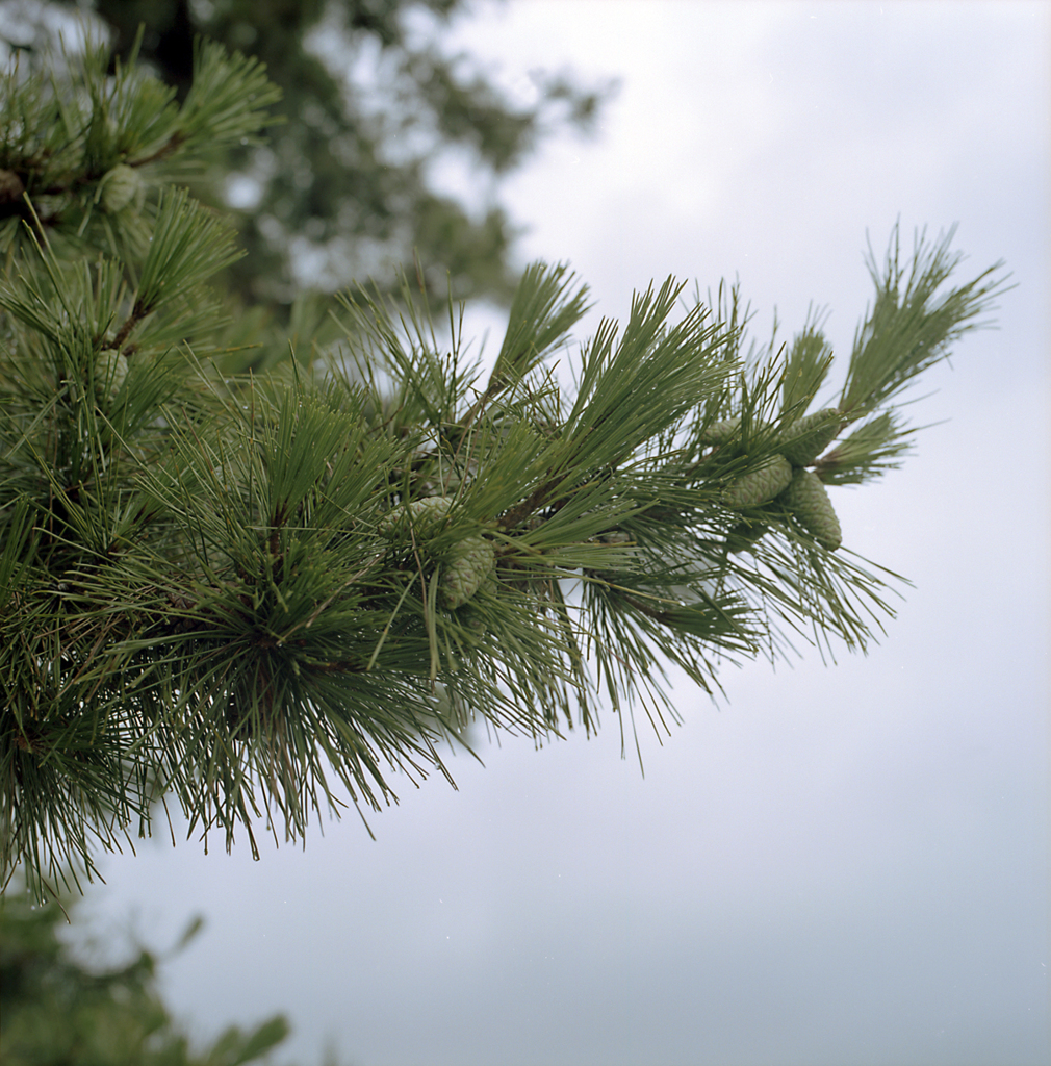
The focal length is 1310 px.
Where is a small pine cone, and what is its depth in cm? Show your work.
Pixel: (814, 508)
Opposite edges: (793, 474), (836, 548)
Apparent span = √((836 - 793)² + (548 - 474)²) = 86 px
True span ≈ 4.7 cm
Depth = focal length × true span / apparent span = 1310 × 4.7 / 86 = 71.6 cm
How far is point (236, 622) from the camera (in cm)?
65.6
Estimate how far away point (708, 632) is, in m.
0.73
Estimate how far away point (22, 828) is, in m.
0.74
